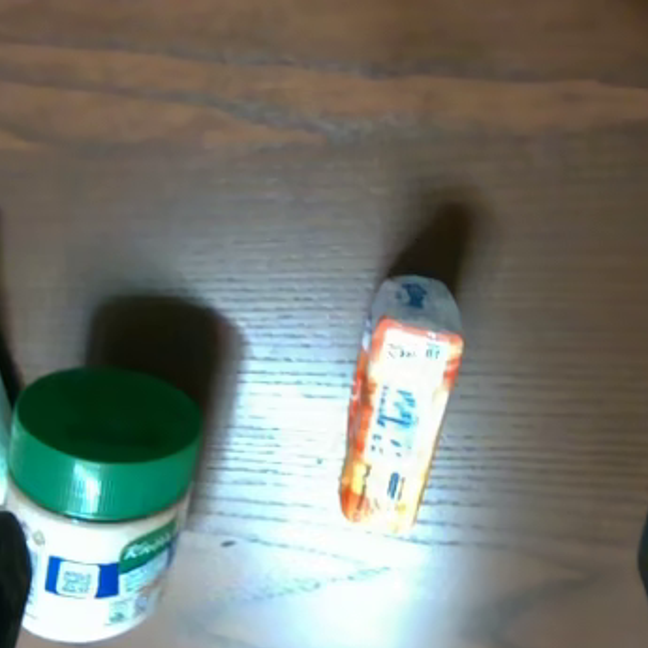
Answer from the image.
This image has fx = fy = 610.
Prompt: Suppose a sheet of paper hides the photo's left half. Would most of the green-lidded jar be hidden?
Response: yes

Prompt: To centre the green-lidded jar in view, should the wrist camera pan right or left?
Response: left

